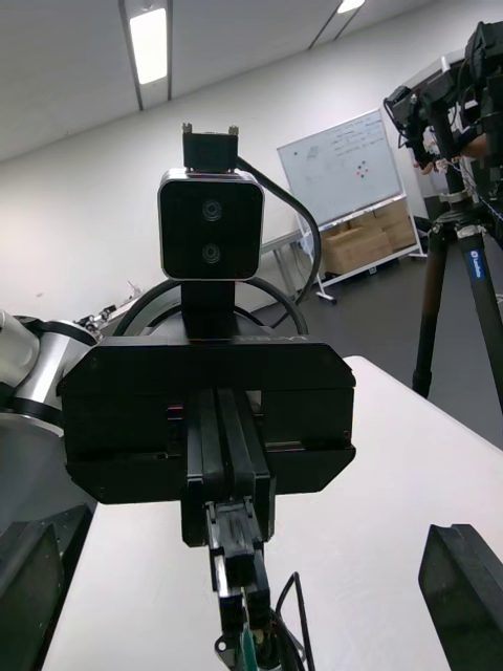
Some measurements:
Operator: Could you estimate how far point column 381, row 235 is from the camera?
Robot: It's 4.556 meters away.
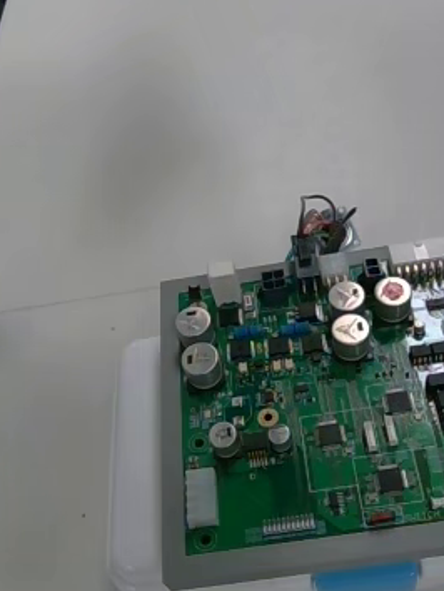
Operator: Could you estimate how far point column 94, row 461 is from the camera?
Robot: It's 0.458 meters away.
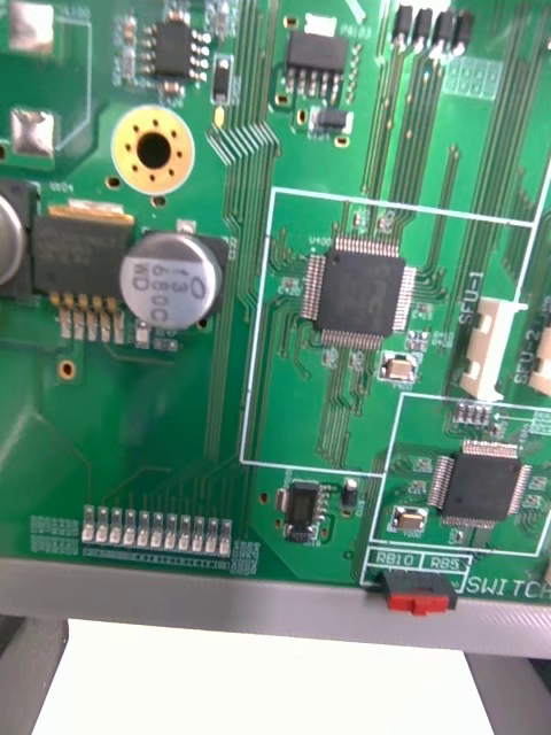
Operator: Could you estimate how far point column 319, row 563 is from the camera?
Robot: It's 0.068 meters away.
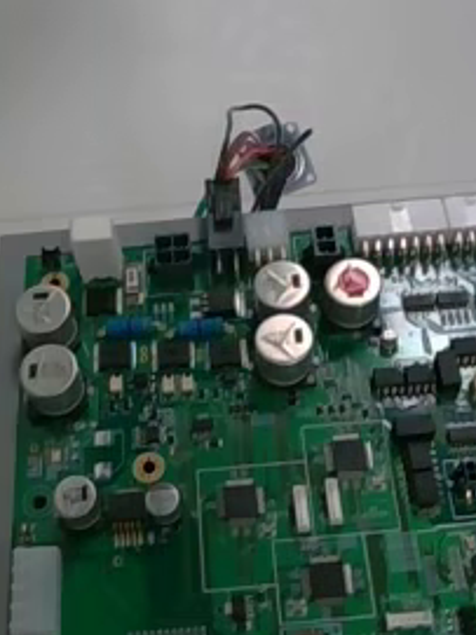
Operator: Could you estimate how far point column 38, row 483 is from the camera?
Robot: It's 0.278 meters away.
